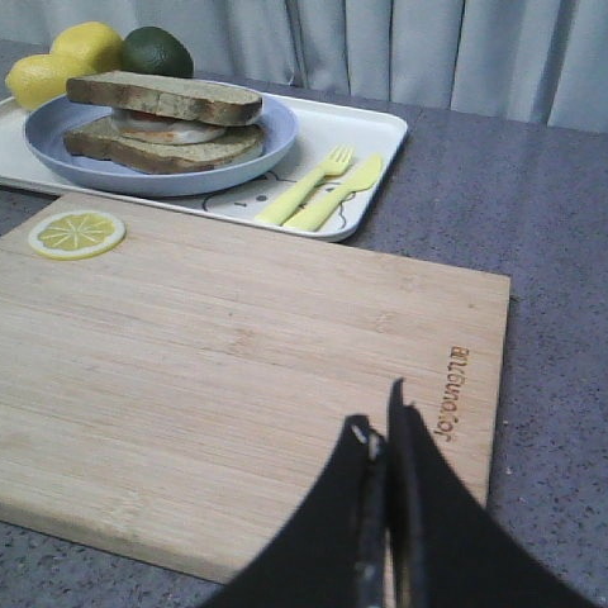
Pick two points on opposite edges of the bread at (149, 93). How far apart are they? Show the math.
True size ≈ 15.8 cm
Edges: (67, 82), (261, 110)
Size in the image = √((261 - 67)² + (110 - 82)²) = 196 px
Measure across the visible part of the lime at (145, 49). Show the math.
True size ≈ 6.5 cm
Edges: (122, 47), (188, 54)
Size in the image = √((188 - 122)² + (54 - 47)²) = 66 px
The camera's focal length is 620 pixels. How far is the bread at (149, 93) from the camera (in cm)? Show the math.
Depth = focal length × true size / size in the image = 620 × 15.8 / 196 = 50.0 cm
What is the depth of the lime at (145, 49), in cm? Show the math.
Depth = focal length × true size / size in the image = 620 × 6.5 / 66 = 61.1 cm
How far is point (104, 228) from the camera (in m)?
0.42
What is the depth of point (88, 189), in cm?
49.6
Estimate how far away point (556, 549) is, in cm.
27.5
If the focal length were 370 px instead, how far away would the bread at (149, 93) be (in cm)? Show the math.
Depth = focal length × true size / size in the image = 370 × 15.8 / 196 = 29.8 cm
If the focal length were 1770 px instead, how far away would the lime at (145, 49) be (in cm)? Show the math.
Depth = focal length × true size / size in the image = 1770 × 6.5 / 66 = 174.3 cm
